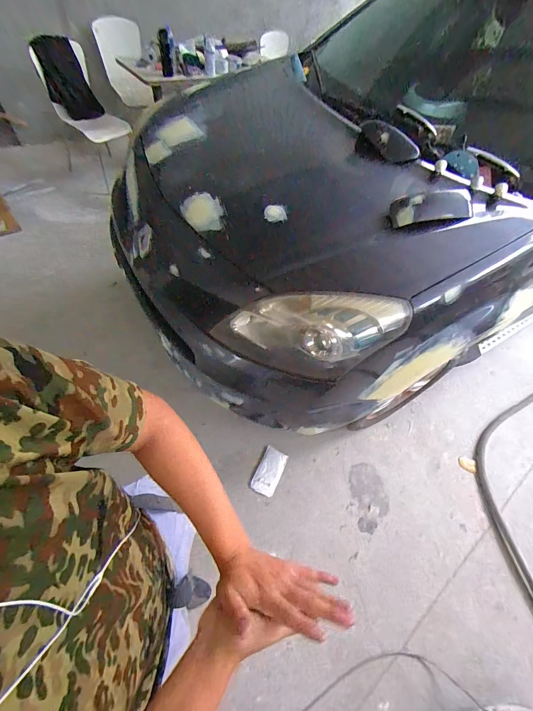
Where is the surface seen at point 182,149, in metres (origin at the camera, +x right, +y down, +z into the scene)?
(-0.305, -0.754, 1.125)

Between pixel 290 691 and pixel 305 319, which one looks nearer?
pixel 305 319

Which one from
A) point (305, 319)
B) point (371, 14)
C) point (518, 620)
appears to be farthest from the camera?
point (371, 14)

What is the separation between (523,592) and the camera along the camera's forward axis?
1.26m

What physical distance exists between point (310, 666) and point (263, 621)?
1.04 meters

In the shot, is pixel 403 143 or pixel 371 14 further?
pixel 371 14

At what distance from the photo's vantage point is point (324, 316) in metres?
0.85

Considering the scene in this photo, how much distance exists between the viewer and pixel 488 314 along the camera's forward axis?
969 millimetres

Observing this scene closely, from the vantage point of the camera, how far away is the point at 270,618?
36.5cm

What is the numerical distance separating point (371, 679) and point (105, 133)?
11.108ft

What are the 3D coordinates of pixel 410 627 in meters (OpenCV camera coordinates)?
(0.554, 1.043, 1.182)

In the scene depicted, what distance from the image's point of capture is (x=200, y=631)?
371 mm

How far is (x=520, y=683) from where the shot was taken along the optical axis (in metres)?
1.06

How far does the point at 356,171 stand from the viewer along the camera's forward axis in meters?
1.30

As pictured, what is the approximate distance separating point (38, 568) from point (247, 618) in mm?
232

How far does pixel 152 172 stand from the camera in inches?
46.95

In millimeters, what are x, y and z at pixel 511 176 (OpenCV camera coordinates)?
(797, -582, 1003)

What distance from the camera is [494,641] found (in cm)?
115.3

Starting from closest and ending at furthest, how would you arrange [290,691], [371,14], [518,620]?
[290,691] < [518,620] < [371,14]

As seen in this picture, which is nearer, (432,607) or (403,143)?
(403,143)

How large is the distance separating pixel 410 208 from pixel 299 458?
113.4cm

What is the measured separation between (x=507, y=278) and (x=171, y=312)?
1097 mm

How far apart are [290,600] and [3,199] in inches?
112.72
